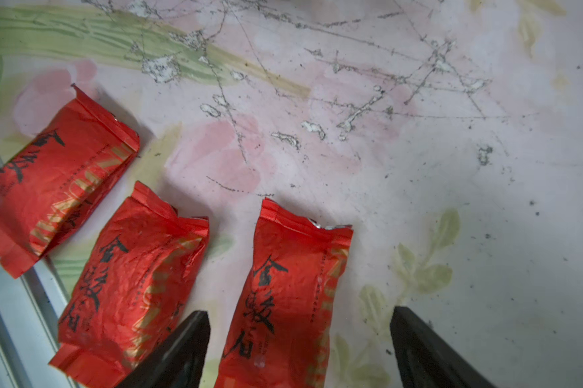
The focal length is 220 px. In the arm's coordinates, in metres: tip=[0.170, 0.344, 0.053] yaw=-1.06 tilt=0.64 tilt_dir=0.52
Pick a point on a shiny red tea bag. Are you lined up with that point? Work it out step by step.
Shiny red tea bag: pixel (46, 192)
Where the gripper would land if it went straight down: (299, 309)
Gap right in the picture ≈ -0.148 m
Gap up in the picture ≈ 0.055 m
Picture right, in the arm's axes = (cos(yaw), sin(yaw)) = (cos(-1.06), sin(-1.06)) = (0.489, -0.872)
Picture up, in the arm's axes = (-sin(yaw), cos(yaw)) = (0.872, 0.489)
Move = gap right × picture right + gap up × picture up = -0.148 × (0.489, -0.872) + 0.055 × (0.872, 0.489) = (-0.024, 0.156) m
Target = tip + move = (0.170, 0.344) + (-0.024, 0.156) = (0.146, 0.500) m
Distance to move = √((-0.024)² + 0.156²) = 0.158 m
Lined up (within 0.02 m)? 0.158 ≥ 0.02, so no
